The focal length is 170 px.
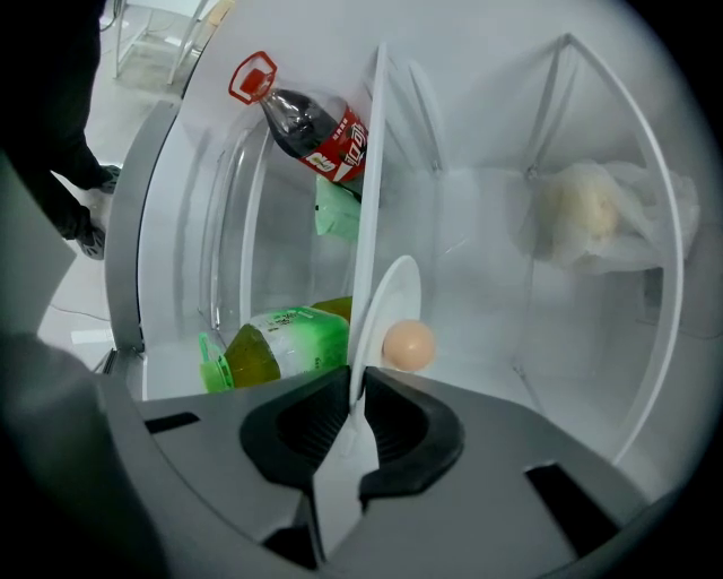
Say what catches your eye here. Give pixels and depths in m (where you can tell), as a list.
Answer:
- round white plate (391,299)
- glass shelf (371,170)
- brown egg (407,345): 0.131 m

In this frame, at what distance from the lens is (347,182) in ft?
0.824

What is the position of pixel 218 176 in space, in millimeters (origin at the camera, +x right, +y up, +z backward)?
(-252, 193, -217)

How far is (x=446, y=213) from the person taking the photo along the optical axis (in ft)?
1.041

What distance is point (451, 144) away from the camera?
23.0cm

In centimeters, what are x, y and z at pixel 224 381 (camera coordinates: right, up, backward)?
(-12.5, -8.7, -11.8)

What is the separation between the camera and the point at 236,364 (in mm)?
133

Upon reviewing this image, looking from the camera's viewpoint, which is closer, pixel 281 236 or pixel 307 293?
pixel 281 236

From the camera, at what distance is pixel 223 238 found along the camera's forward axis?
22.8 centimetres

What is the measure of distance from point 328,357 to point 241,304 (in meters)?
0.126

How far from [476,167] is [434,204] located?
0.121 m

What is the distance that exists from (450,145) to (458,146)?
0.048ft

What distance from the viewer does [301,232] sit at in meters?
0.410

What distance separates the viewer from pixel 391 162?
0.310 m

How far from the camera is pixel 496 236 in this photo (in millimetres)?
275

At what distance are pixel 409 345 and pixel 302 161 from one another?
0.259 metres

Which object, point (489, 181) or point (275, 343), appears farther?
point (489, 181)
